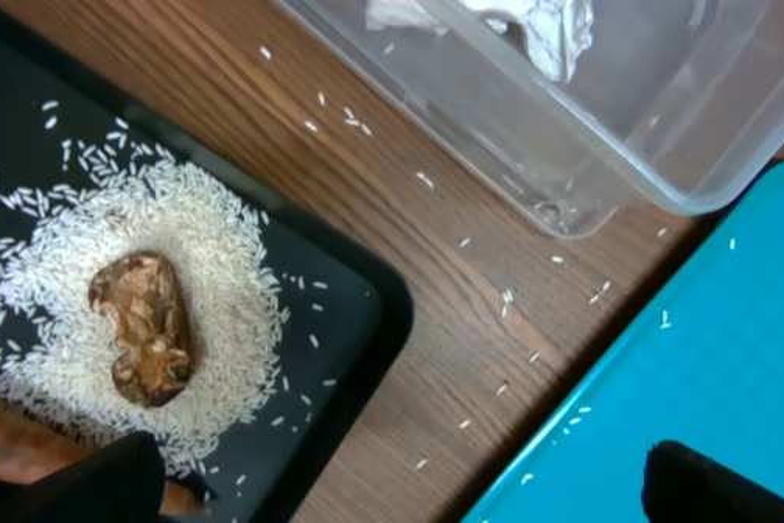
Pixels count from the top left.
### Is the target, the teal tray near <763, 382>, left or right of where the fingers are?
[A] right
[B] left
A

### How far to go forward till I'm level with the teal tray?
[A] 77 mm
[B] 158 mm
B

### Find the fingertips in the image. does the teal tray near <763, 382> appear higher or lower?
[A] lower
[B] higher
B

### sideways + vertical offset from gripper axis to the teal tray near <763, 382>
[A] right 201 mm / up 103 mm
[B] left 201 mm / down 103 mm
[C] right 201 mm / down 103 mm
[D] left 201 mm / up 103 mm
C

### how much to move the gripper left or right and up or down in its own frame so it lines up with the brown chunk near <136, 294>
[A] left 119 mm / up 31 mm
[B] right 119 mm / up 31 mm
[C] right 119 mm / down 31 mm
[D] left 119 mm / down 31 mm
D

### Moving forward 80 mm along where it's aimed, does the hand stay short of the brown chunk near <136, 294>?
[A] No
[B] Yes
B

